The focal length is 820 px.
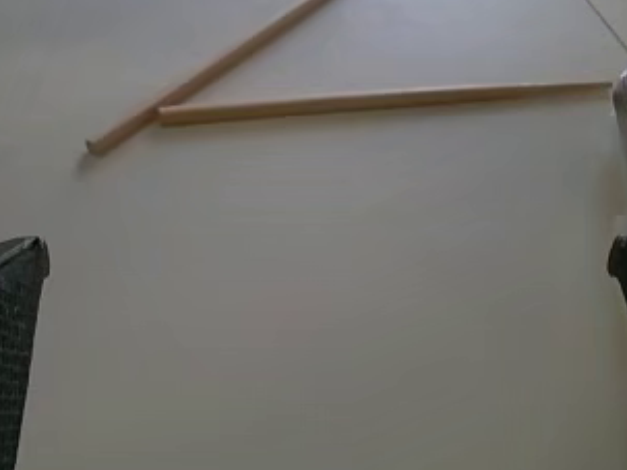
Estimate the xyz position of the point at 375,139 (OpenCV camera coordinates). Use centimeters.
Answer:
(2.8, -4.5, 39.1)

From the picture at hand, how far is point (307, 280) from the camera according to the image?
332 millimetres

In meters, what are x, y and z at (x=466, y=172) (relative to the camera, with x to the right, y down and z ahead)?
(0.069, -0.029, 0.385)

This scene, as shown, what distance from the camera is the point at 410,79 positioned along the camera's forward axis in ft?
1.389

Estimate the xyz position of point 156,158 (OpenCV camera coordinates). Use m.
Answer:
(-0.071, -0.035, 0.365)

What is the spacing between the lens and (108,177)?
354mm

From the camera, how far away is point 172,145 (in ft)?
1.218

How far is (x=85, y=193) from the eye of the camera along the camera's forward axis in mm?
346

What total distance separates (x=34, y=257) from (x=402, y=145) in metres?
0.308

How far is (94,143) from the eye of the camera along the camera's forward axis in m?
0.362

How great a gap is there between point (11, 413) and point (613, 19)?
0.466m

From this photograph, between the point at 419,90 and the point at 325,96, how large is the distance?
4.9 centimetres

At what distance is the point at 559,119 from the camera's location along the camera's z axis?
418mm

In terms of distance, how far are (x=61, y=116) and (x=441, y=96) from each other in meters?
0.187

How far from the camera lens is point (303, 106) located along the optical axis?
394 mm

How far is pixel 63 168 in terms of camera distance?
13.90 inches
